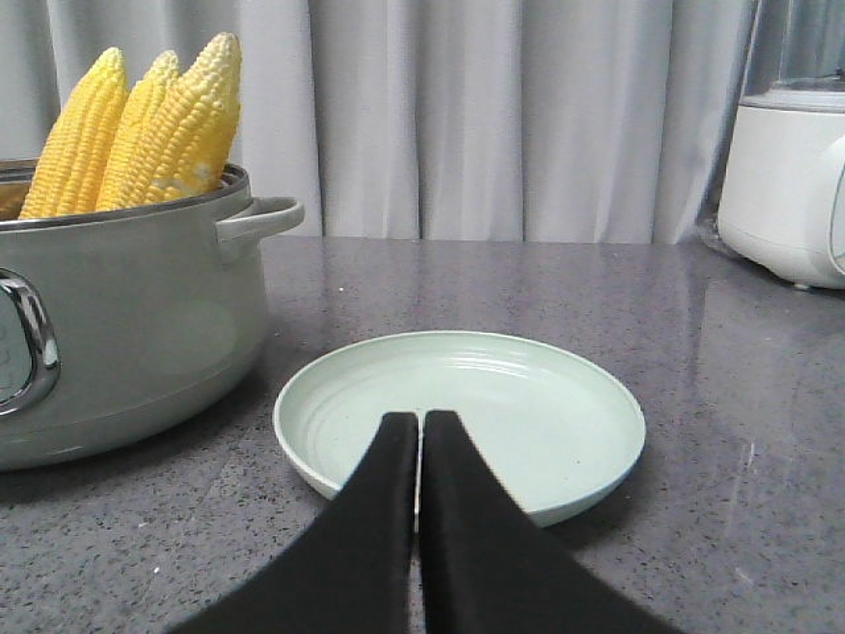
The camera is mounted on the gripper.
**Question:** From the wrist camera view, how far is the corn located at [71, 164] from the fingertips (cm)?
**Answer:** About 41.5 cm.

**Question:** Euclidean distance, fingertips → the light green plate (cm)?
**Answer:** About 26.9 cm.

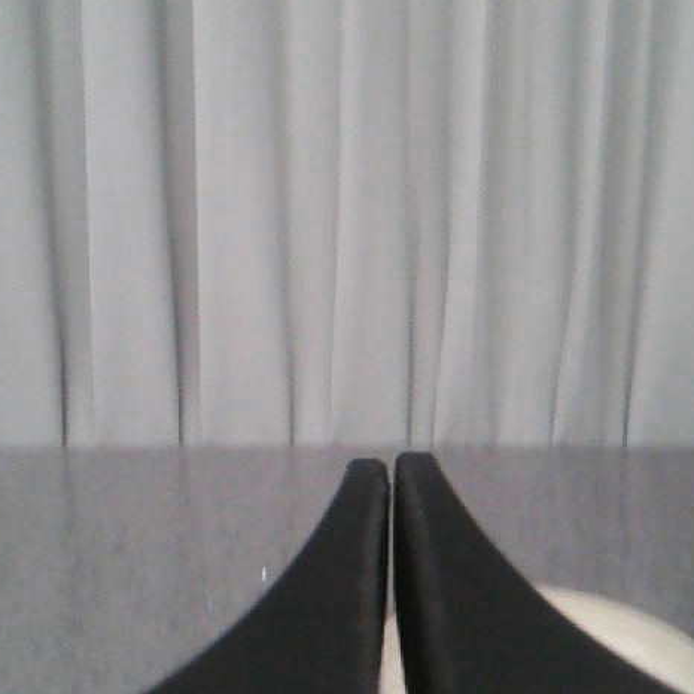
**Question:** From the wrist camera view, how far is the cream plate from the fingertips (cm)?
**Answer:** About 36.9 cm.

